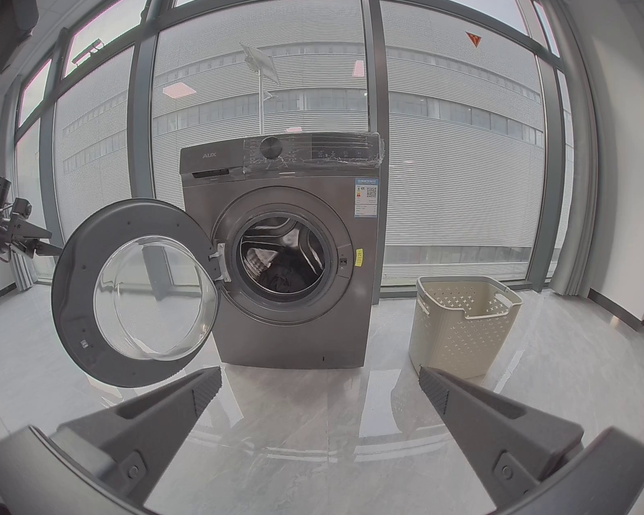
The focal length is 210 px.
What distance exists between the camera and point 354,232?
23.72 inches

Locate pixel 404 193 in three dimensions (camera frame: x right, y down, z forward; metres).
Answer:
(0.470, -0.366, 1.147)

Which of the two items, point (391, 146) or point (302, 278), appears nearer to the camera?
point (302, 278)

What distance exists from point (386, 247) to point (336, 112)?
32.98 inches

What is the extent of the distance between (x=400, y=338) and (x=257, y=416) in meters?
0.71

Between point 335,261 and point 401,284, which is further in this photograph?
point 401,284

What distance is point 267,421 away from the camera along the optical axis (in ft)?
1.83

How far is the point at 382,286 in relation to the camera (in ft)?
4.43

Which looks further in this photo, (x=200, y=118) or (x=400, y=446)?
(x=200, y=118)

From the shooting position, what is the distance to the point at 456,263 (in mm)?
1316

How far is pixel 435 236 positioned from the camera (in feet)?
4.06

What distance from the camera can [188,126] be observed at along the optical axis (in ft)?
3.41

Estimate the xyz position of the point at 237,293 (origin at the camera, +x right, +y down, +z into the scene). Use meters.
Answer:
(-0.281, 0.121, 0.670)

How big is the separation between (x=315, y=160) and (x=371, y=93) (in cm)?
80.1

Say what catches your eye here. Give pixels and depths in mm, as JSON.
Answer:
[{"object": "basket", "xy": [464, 324], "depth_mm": 580}, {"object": "machine", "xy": [290, 187], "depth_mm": 559}]

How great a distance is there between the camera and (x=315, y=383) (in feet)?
2.36

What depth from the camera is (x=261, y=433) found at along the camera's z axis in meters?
0.51

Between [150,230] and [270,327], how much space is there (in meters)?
0.48
